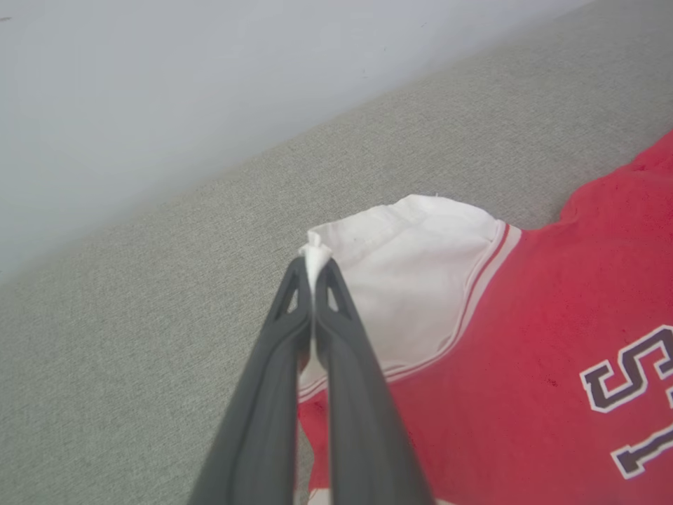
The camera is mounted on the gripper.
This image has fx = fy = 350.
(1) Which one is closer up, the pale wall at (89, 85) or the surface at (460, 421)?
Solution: surface at (460, 421)
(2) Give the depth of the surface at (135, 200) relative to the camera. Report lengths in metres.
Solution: 0.474
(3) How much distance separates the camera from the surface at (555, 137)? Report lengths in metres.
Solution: 0.292
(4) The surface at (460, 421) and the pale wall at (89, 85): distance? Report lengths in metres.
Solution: 0.467
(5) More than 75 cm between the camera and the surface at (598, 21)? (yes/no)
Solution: No.
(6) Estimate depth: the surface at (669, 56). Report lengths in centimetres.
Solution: 33.5
